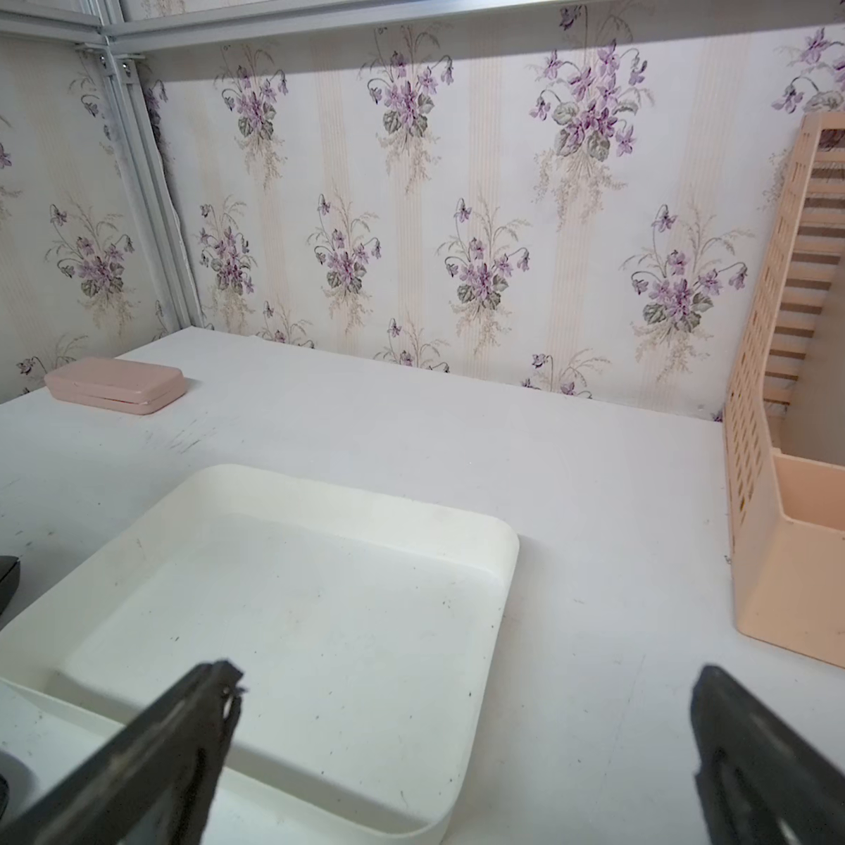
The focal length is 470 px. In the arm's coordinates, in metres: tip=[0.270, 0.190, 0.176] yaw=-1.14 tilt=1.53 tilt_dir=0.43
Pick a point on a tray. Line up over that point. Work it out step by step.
Tray: at (280, 643)
Where the gripper would land: below the picture
Offset right in the picture: about -0.113 m
Offset up in the picture: about 0.141 m
Picture right, in the arm's axes = (cos(yaw), sin(yaw)) = (cos(-1.14), sin(-1.14)) = (0.418, -0.909)
Picture up, in the arm's axes = (-sin(yaw), cos(yaw)) = (0.909, 0.418)
Move = offset right * picture right + offset up * picture up = -0.113 * (0.418, -0.909) + 0.141 * (0.909, 0.418) = (0.081, 0.162) m
Goal = tip + move = (0.270, 0.190) + (0.081, 0.162) = (0.351, 0.352) m
Distance to move = sqrt(0.081^2 + 0.162^2) = 0.181 m
Already lined up (within 0.02 m)? 0.181 >= 0.02, so no
